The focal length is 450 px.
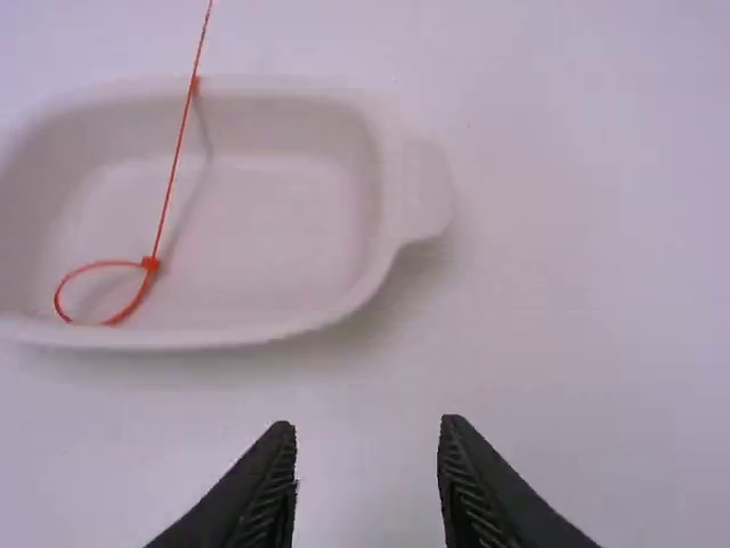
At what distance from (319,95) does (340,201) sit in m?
0.055

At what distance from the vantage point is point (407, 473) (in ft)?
0.566

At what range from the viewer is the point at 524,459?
174 mm

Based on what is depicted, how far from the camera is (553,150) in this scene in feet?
0.842

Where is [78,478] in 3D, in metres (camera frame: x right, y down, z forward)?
(-0.114, 0.079, 0.175)

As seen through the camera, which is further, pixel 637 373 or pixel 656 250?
pixel 656 250

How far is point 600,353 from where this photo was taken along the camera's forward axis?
0.195m

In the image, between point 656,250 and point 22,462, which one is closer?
point 22,462

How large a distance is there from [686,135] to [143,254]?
31.1 cm

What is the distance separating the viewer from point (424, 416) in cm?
18.3

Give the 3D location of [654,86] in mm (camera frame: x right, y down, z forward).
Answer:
(183, -123, 282)

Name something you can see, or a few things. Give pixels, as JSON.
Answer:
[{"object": "tie", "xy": [152, 264]}]

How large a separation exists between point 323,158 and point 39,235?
0.494 feet

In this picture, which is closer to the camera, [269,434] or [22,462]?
[269,434]

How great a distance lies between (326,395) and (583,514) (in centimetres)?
10.7

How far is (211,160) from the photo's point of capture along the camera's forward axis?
25.4 cm

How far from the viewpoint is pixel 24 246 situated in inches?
8.55

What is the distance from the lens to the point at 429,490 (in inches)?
6.66
